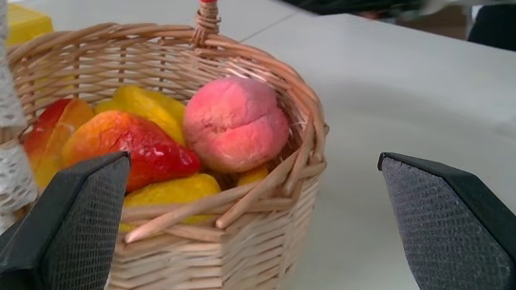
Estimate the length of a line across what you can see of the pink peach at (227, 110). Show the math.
Actual span ≈ 5.7 cm
Edge pixels: (213, 81), (254, 166)
Span in the image = sqrt((254 - 213)^2 + (166 - 81)^2) = 94 px
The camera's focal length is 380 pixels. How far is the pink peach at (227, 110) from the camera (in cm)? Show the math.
Distance = focal length * actual span / span in the image = 380 * 5.7 / 94 = 23.0 cm
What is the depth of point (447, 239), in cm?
7.4
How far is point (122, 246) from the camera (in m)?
0.13
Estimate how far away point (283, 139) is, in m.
0.23
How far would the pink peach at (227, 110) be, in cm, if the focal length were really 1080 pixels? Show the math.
Distance = focal length * actual span / span in the image = 1080 * 5.7 / 94 = 65.5 cm
